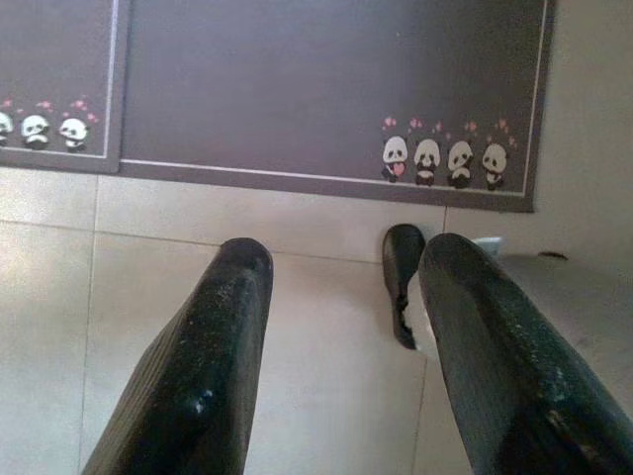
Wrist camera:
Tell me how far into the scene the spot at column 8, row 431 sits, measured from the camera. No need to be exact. roughly 0.71 metres
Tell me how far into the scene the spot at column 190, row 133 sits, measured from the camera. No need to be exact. roughly 0.66 metres
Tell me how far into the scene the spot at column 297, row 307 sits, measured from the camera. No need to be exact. roughly 0.67 metres
